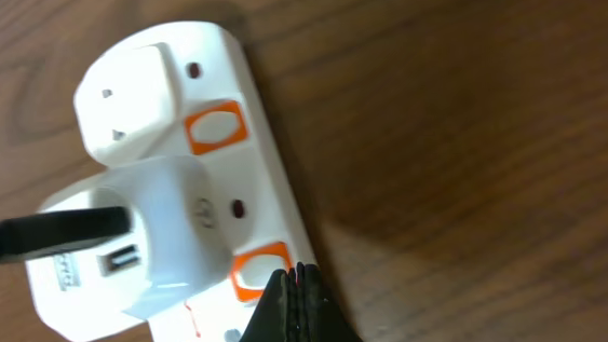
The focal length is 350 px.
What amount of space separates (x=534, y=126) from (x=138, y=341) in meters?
0.19

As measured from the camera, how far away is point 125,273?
9.6cm

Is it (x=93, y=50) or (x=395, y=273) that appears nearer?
(x=395, y=273)

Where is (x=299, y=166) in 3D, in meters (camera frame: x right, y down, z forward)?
(-0.002, -0.002, 0.142)

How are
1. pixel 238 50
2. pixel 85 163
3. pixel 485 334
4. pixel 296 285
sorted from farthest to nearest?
pixel 85 163 → pixel 238 50 → pixel 485 334 → pixel 296 285

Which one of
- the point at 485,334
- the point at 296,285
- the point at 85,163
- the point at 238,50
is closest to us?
the point at 296,285

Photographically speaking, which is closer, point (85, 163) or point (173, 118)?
point (173, 118)

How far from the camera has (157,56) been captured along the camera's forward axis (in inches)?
5.10

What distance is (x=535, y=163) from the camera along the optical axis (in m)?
0.12

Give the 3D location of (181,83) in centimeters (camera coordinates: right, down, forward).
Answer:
(-4.6, -3.3, 13.0)

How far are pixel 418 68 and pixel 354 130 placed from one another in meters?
0.03

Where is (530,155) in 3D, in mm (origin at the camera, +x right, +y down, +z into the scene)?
(74, -5, 118)

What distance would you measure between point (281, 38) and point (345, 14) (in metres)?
0.03

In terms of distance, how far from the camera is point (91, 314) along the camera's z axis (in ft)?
0.33

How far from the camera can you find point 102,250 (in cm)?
9.9

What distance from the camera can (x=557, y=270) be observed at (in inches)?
4.52

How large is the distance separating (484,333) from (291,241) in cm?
7.2

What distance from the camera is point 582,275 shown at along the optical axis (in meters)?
0.11

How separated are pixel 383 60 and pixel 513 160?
0.185 feet

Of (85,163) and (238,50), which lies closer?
(238,50)

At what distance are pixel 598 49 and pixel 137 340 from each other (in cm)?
21.6

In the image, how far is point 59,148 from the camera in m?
0.18

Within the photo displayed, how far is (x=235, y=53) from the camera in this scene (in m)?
0.14
